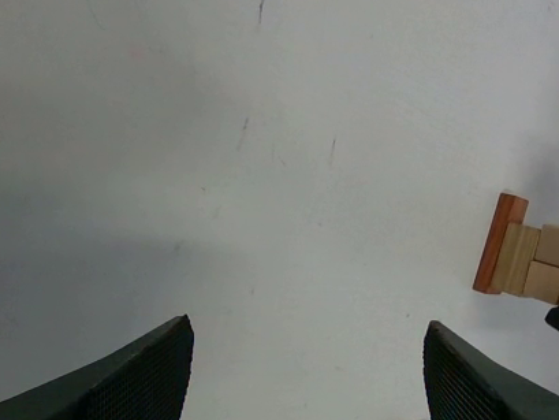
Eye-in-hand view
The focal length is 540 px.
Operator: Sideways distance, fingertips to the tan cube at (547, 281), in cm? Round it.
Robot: 18 to the right
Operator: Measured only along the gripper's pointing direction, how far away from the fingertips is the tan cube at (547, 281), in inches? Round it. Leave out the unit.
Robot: 7
